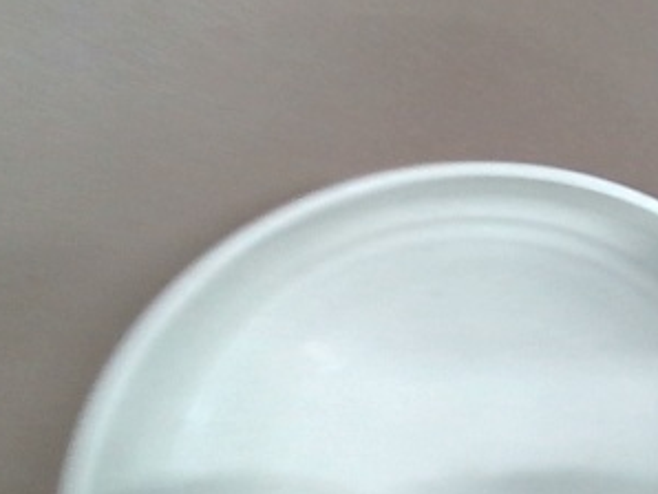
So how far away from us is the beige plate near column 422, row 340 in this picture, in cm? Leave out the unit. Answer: 21.9
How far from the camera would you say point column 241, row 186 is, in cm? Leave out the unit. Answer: 22.3
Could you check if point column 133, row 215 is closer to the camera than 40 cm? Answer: Yes
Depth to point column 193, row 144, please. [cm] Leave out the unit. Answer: 22.3
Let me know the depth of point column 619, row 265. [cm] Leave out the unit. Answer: 20.8
